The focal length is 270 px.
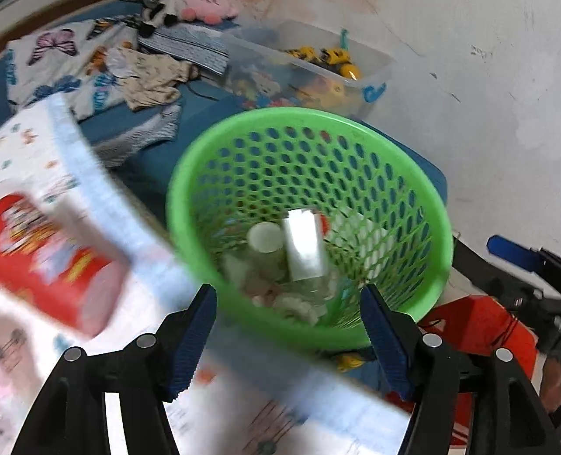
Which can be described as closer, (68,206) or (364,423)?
(364,423)

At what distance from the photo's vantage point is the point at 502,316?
0.405 metres

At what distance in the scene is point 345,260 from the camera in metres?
0.423

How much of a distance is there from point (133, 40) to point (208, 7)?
35.1cm

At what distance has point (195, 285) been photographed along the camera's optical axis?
0.179m

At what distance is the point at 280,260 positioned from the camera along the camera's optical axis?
15.39 inches

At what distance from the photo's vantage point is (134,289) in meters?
0.173

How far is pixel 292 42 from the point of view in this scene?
30.36 inches

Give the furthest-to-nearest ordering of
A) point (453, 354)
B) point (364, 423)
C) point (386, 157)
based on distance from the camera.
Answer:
point (386, 157), point (364, 423), point (453, 354)

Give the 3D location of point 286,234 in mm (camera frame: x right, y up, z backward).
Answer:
(9, -9, -387)

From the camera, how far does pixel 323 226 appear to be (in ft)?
1.361

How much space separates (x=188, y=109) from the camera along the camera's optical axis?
0.768 m

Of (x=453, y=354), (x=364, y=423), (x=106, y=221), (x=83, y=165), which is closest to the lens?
(x=453, y=354)

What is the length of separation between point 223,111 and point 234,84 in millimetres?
94

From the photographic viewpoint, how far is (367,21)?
1.966 feet

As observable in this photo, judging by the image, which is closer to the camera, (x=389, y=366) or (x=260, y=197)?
(x=389, y=366)

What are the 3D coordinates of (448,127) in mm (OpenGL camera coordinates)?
(517, 307, -673)

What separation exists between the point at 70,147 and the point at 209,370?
29.0 centimetres

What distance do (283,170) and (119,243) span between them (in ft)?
0.781

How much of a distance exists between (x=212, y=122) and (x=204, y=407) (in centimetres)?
75.1

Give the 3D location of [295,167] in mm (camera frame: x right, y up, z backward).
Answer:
(20, 82, -363)

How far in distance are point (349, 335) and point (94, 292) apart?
0.162 m

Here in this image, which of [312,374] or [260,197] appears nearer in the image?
[312,374]
